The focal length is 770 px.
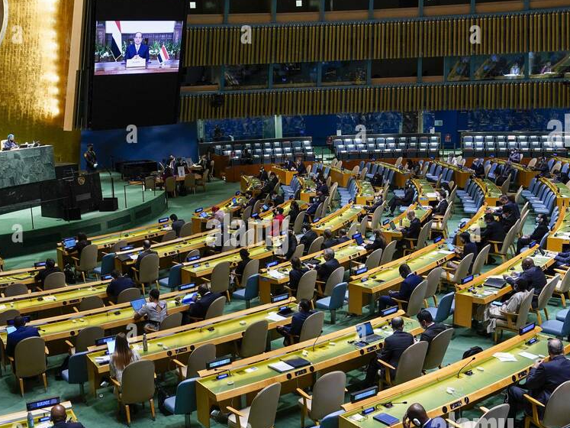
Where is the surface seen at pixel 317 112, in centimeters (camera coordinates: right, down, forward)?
(128, -398, 3106)

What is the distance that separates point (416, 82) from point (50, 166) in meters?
15.0

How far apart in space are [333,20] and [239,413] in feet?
79.2

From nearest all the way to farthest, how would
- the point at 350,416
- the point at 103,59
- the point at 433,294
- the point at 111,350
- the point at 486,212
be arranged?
the point at 350,416
the point at 111,350
the point at 433,294
the point at 486,212
the point at 103,59

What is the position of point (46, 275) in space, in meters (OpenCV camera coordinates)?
(-4.22, 1.08, 13.42)

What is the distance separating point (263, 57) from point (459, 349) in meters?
20.4

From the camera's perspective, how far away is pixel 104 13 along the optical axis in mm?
22337

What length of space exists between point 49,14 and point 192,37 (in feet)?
17.6

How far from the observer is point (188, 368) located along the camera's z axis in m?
9.20

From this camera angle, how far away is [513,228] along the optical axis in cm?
1620

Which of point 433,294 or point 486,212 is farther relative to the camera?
point 486,212

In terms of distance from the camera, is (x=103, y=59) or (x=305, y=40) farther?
(x=305, y=40)

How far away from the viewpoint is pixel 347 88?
101ft

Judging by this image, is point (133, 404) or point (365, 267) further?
point (365, 267)

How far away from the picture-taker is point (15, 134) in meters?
25.5

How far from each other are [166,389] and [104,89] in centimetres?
1463

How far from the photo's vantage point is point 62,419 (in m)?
6.97

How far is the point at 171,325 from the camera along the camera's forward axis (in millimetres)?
10901

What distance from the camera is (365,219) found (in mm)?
17284

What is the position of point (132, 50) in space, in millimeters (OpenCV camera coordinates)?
(-4609, -4894, 23514)

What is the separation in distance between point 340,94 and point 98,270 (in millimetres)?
16691

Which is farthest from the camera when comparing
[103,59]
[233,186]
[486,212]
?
[233,186]

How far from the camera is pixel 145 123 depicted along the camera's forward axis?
963 inches
